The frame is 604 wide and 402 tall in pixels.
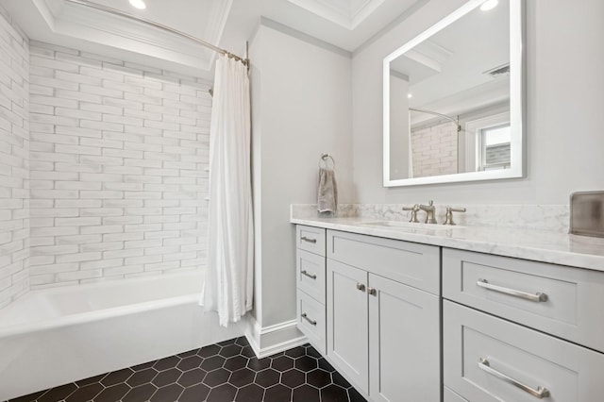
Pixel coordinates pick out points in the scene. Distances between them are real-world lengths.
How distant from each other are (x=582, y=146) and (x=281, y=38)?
5.92ft

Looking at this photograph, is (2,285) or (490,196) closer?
(490,196)

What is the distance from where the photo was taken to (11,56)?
5.76ft

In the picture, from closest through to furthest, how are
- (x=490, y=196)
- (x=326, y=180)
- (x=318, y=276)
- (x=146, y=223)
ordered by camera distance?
(x=490, y=196) → (x=318, y=276) → (x=326, y=180) → (x=146, y=223)

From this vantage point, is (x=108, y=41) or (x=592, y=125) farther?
(x=108, y=41)

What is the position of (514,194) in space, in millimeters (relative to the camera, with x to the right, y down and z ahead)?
(1018, -29, 1160)

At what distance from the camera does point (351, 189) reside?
2.11 meters

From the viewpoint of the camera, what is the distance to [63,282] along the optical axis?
2078 mm

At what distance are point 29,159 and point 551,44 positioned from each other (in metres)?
3.43

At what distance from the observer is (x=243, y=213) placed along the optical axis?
5.86 feet

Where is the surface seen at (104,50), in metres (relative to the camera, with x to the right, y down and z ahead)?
(-1.75, -1.33, 2.14)

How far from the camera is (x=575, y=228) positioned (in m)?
0.94

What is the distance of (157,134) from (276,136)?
1.46 metres

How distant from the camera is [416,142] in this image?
1.63 metres

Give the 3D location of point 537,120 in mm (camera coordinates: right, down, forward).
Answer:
(1060, -363, 1092)

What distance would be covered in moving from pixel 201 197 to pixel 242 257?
1.19 meters

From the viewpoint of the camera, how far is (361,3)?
172cm

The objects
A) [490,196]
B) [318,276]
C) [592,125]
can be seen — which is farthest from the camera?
[318,276]

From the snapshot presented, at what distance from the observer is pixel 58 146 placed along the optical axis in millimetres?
2057

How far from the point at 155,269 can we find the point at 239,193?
1407 mm

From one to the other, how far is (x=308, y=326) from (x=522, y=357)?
3.93 feet

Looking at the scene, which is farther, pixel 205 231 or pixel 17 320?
pixel 205 231

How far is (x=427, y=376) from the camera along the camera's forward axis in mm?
880
